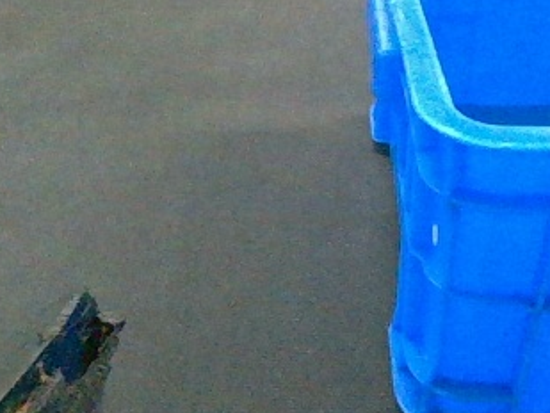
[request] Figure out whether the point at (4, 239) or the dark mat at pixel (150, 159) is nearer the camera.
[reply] The point at (4, 239).
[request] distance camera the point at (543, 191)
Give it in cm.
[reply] 24.2 centimeters.
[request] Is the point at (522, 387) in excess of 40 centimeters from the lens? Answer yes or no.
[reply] No.
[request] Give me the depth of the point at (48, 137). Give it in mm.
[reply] 579 millimeters.
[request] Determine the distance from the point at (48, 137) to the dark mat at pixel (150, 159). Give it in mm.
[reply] 92 millimeters.
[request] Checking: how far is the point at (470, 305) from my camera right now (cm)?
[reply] 28.3 centimeters.
